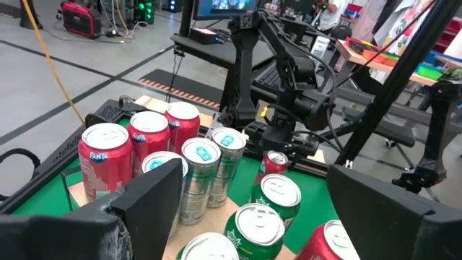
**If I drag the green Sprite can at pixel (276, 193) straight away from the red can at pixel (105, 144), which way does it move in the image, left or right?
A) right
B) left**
A

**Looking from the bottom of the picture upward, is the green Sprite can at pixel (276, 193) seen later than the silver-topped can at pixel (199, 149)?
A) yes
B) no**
B

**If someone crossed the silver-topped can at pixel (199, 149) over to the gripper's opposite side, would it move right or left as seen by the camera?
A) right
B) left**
A

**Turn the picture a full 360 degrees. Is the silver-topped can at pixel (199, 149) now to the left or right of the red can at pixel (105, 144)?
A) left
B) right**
B

